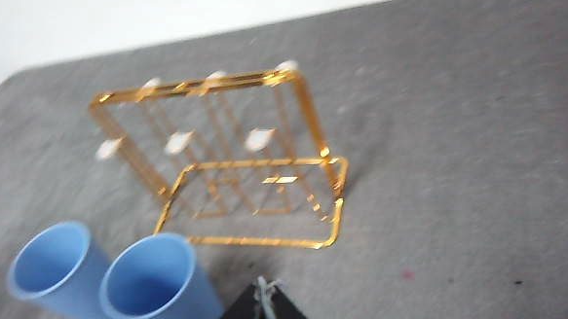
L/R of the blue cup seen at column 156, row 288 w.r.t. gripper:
left
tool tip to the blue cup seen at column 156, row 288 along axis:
25.6 cm
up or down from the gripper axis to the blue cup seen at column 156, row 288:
down
